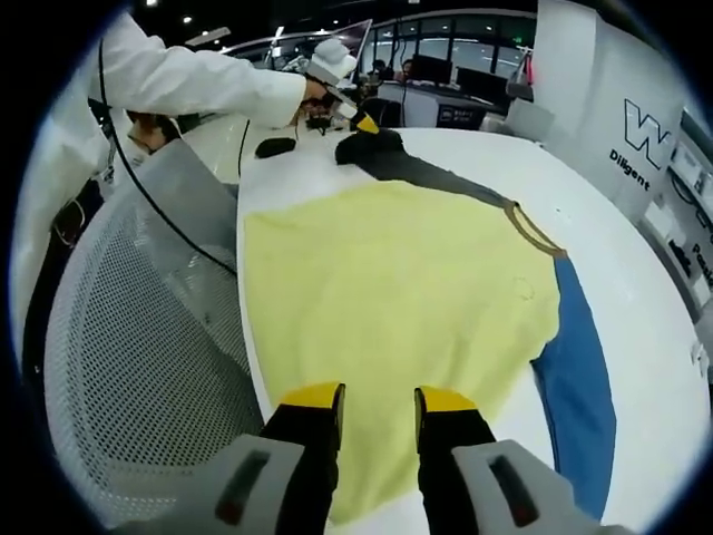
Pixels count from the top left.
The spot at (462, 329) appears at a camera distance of 8.0 inches.
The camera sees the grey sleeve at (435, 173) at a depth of 15.8 inches.
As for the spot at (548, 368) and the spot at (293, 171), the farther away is the spot at (293, 171).
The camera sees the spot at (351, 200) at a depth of 12.9 inches.
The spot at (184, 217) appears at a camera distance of 8.5 inches.
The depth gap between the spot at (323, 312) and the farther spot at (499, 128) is 58.7 inches.
